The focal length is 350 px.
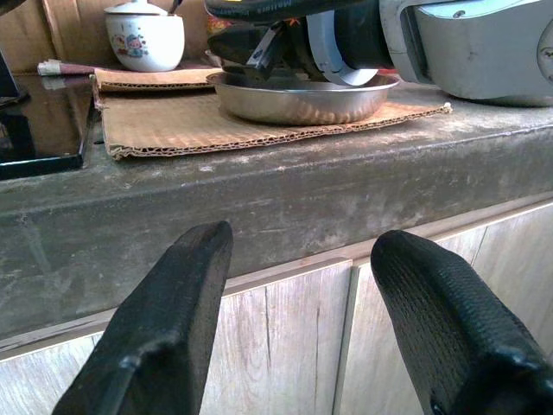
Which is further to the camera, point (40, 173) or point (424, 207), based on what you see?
point (424, 207)

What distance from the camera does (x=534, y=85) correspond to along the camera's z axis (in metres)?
0.13

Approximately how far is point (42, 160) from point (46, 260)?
0.204 feet

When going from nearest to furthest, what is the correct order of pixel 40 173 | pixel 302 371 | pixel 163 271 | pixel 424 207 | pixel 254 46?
pixel 163 271, pixel 40 173, pixel 254 46, pixel 424 207, pixel 302 371

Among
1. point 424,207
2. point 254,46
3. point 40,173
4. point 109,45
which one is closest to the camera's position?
point 40,173

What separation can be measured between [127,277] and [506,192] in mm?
348

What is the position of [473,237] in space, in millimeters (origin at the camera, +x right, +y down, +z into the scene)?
(195, 30, 351)

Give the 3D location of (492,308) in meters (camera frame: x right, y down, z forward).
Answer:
(0.038, 0.018, 0.063)

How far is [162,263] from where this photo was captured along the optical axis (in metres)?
0.07

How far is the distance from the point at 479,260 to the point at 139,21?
573 mm

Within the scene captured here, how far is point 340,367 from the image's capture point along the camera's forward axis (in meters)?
0.36

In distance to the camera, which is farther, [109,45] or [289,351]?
[109,45]

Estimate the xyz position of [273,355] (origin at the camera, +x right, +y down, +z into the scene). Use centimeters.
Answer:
(-0.6, 13.1, 30.8)

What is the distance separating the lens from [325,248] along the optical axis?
273mm

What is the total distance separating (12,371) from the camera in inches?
8.31

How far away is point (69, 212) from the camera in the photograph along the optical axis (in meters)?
0.18

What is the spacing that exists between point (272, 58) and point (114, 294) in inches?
7.05

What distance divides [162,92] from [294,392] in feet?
1.16

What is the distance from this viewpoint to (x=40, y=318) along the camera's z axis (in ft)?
0.66

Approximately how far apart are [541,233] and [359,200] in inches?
11.39

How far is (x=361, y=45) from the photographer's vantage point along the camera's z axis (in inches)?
7.77

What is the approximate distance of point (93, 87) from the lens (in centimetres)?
41.0

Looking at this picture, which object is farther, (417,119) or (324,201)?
(417,119)
